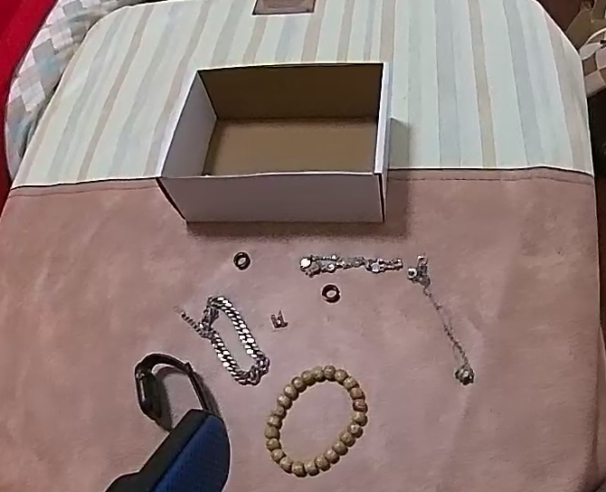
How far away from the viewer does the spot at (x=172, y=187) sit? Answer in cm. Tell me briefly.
45.9 cm or so.
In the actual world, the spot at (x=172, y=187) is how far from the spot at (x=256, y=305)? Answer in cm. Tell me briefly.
About 12.0 cm.
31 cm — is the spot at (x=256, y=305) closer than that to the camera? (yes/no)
no
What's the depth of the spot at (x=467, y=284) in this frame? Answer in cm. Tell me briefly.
That's 42.9 cm.
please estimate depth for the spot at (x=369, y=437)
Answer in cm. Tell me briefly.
Depth: 38.7 cm.
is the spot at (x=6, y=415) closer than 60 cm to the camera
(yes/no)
yes
